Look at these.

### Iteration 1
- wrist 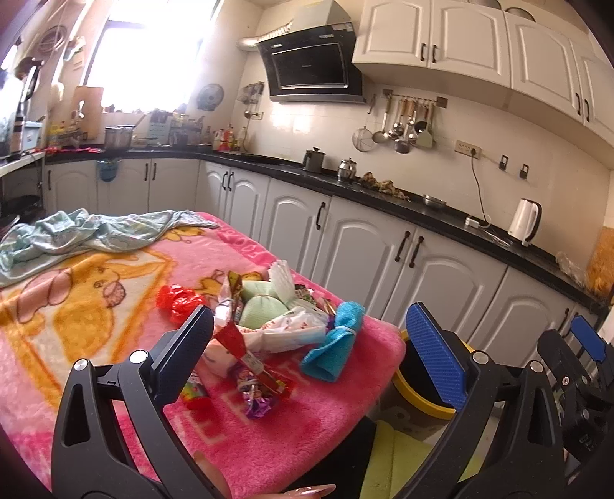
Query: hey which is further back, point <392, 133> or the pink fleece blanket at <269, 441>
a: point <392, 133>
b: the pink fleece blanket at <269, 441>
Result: a: point <392, 133>
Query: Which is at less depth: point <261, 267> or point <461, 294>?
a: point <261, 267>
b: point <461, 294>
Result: a: point <261, 267>
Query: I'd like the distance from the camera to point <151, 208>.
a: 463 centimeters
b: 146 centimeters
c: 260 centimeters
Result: b: 146 centimeters
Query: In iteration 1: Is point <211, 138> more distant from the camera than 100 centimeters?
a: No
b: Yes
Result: b: Yes

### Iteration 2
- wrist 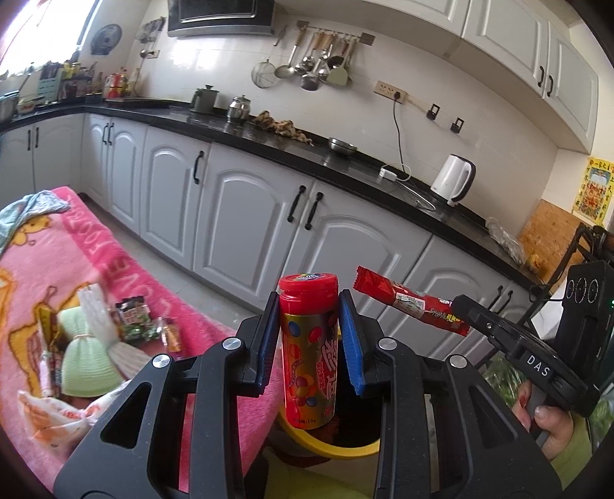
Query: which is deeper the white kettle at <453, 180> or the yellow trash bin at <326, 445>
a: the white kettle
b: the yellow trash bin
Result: a: the white kettle
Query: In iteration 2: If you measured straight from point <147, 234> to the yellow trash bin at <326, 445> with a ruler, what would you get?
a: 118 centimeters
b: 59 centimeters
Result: a: 118 centimeters
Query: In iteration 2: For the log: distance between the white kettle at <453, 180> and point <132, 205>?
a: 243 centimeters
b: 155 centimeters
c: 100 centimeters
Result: b: 155 centimeters
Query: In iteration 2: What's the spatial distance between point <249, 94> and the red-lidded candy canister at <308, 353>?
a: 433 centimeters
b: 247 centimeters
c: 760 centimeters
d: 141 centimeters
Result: d: 141 centimeters
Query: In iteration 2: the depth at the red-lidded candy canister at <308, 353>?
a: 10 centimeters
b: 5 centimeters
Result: a: 10 centimeters
